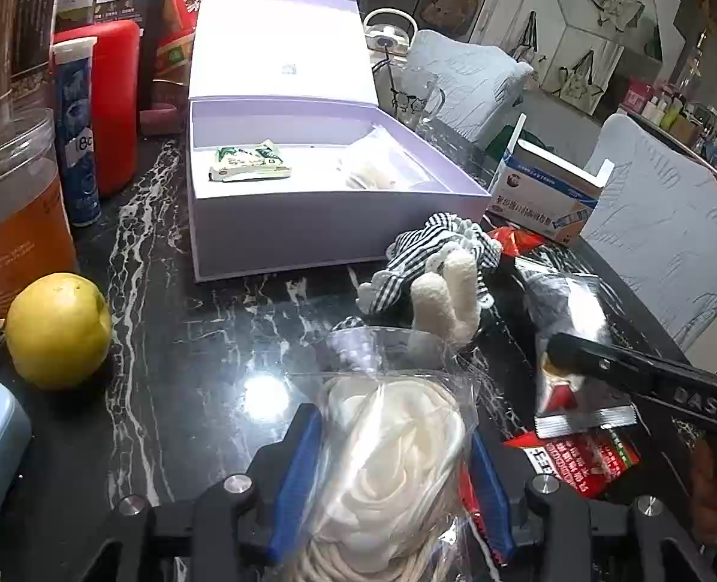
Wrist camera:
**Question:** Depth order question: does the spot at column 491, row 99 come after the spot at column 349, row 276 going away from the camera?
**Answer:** Yes

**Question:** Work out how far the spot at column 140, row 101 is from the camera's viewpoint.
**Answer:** 0.332 metres

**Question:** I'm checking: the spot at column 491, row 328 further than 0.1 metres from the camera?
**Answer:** Yes

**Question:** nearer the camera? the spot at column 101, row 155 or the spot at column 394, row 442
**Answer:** The spot at column 394, row 442

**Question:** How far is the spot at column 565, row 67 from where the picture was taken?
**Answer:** 1.892 metres

